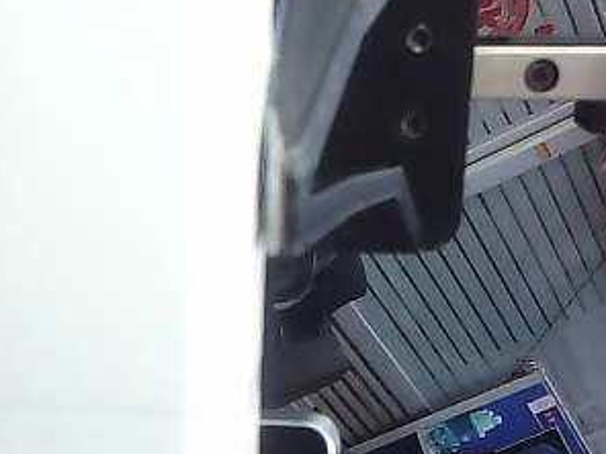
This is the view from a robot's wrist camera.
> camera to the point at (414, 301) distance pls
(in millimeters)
roughly 3062 millimeters
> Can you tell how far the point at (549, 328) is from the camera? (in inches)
roughly 130.2 inches
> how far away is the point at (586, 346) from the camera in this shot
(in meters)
roughly 3.423 meters
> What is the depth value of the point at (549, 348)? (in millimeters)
roughly 3390 millimeters
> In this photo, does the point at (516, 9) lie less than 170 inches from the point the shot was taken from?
yes
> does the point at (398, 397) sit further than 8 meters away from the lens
no
